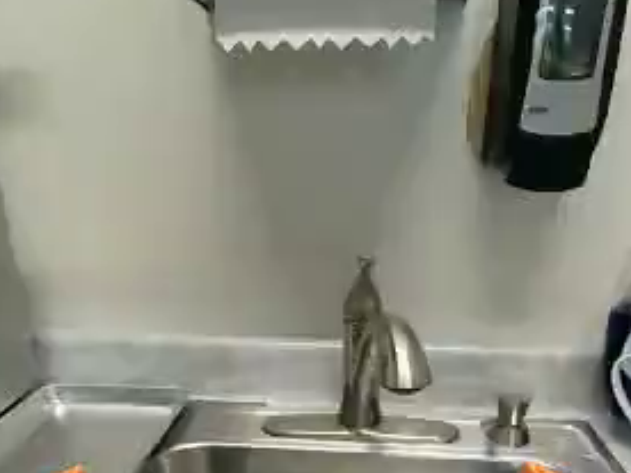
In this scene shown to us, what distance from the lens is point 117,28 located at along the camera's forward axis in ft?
2.467

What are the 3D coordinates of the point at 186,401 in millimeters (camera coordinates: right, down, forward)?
(-191, 241, 768)

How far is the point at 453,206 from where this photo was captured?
2.479 ft

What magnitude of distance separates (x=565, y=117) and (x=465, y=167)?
0.141 m

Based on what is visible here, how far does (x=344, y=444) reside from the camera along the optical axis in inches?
26.31

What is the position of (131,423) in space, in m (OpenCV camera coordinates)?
(-0.256, 0.258, 0.715)

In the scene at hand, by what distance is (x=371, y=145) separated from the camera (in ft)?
2.464

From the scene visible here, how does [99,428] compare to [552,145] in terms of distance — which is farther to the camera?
[99,428]

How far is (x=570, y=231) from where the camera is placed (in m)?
0.745

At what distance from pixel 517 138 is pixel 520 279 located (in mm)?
211

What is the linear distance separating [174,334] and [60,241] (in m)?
0.213

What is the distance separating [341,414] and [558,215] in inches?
15.14

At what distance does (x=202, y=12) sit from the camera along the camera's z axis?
2.430 feet

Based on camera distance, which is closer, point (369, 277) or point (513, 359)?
point (369, 277)

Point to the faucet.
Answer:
(364,353)

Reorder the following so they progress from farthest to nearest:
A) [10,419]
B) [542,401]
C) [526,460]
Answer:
[542,401] → [10,419] → [526,460]

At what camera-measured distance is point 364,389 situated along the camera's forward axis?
0.662m

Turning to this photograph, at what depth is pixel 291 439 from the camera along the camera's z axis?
0.681 meters
